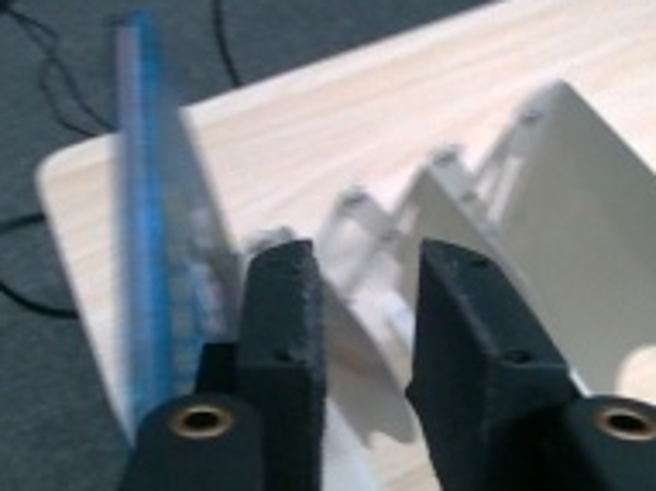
pixel (39, 365) camera range = 113.6 cm.
line length pixel (77, 400) to pixel (259, 70) = 71.6 cm.
pixel (25, 108) depth from viewpoint = 139.9 cm.
measured depth of pixel (77, 400) = 110.9 cm.
pixel (485, 108) range from camera = 57.1 cm.
pixel (396, 149) depth value = 54.9 cm.
